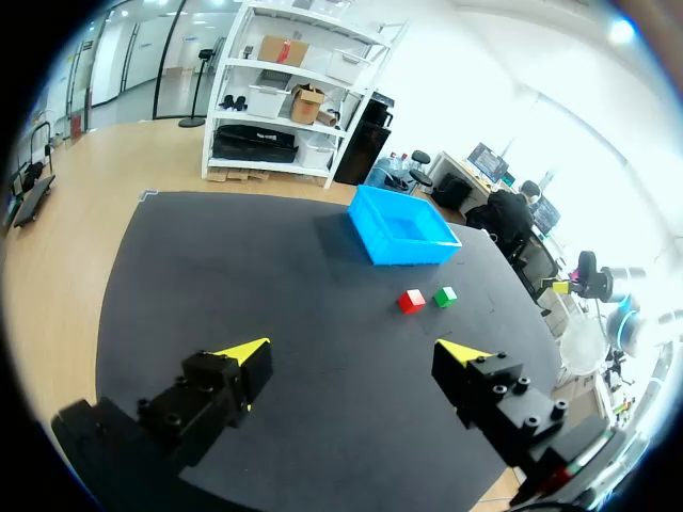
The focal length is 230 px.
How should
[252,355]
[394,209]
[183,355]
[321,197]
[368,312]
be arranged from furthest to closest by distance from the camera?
[321,197], [394,209], [368,312], [183,355], [252,355]

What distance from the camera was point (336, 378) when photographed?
0.24 metres

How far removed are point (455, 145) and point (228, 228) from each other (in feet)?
10.04

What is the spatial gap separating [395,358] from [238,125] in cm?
199.1

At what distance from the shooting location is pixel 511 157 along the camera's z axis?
2620 millimetres

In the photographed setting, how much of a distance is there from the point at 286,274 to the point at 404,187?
210.5 cm

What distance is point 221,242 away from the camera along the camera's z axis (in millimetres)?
302

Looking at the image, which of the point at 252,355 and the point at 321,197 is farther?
the point at 321,197

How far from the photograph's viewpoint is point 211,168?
56.91 inches

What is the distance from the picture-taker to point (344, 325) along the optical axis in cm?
30.3

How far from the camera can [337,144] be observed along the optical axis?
1.81 meters

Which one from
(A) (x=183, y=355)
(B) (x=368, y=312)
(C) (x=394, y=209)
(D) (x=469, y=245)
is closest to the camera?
(A) (x=183, y=355)

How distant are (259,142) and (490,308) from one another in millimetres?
1792

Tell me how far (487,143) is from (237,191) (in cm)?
328.3

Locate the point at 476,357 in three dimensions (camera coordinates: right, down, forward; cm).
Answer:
(4.7, 3.7, 7.0)

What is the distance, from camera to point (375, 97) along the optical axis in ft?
5.46

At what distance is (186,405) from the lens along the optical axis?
1.71 inches

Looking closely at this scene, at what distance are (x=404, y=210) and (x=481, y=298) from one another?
306 mm

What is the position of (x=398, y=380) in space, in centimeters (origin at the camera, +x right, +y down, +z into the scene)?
(6.4, 16.4, 27.3)

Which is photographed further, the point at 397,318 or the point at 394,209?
the point at 394,209

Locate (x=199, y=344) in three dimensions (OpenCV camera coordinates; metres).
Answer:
(-0.172, 0.093, 0.198)

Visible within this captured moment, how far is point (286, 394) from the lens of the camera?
20.9 centimetres

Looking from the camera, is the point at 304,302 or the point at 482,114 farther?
the point at 482,114
